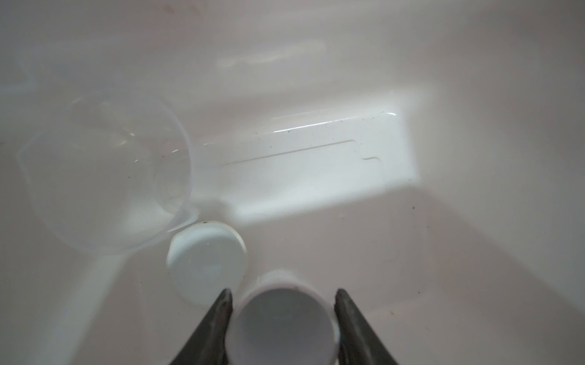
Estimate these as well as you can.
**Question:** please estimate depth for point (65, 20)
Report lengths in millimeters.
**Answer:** 67 mm

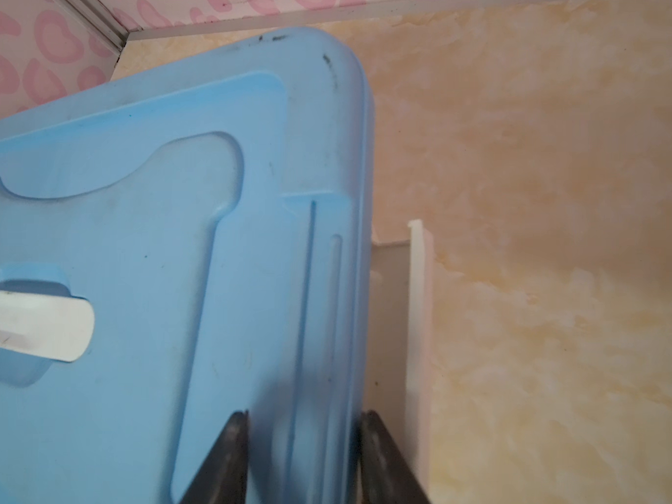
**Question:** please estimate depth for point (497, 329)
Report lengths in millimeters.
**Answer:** 241 mm

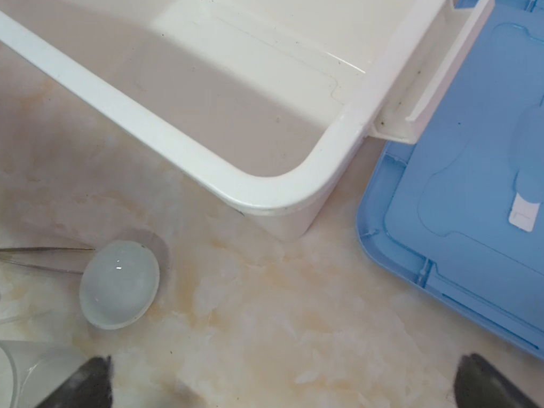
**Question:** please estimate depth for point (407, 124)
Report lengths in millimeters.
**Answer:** 160 mm

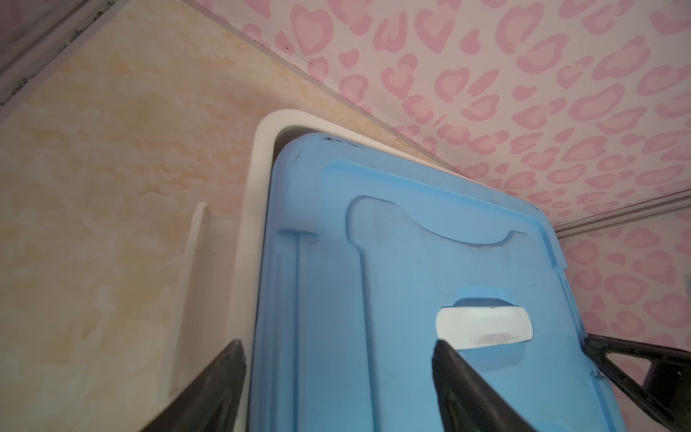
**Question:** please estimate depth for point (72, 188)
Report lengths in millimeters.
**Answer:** 236 mm

